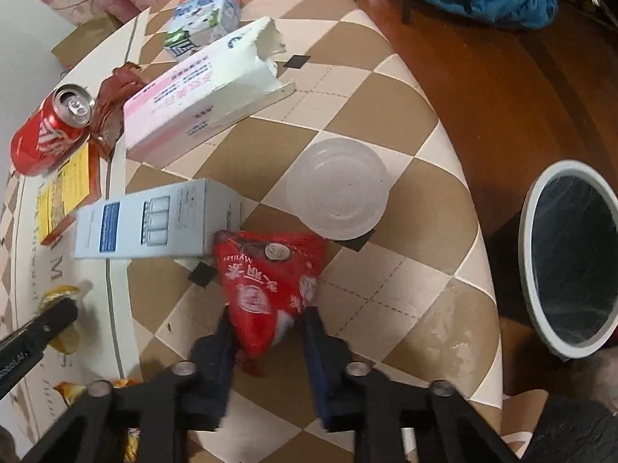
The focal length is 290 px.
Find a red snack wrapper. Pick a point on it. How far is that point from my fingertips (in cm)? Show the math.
Where the fingertips would meet: pixel (272, 320), depth ~ 12.9 cm
Red snack wrapper: pixel (266, 289), depth ~ 10.0 cm
Forward = object depth - fingertip depth = 10.0 - 12.9 = -2.9 cm
Right of the fingertips ~ -0.2 cm
Down from the fingertips ~ -2.0 cm
Distance = sqrt(forward**2 + right**2 + down**2) = sqrt((-2.9)**2 + (-0.2)**2 + (-2.0)**2) = 3.5 cm
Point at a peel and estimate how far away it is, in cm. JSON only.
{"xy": [63, 293], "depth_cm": 16.0}
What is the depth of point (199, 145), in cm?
16.2
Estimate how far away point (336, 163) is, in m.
0.129
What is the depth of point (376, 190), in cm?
12.1
